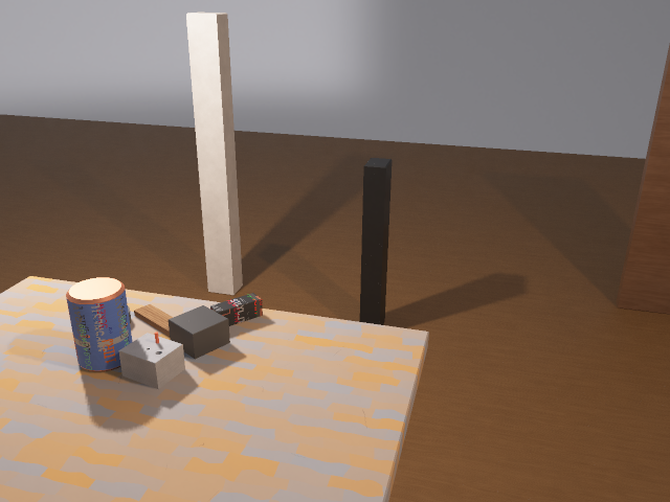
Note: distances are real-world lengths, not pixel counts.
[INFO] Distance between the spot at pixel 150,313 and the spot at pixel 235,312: 5 inches
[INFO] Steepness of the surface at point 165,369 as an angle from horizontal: 90 deg
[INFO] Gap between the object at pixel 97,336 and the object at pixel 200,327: 2 inches
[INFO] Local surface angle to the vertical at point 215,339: 0 deg
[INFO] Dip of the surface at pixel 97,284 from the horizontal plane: 0 deg
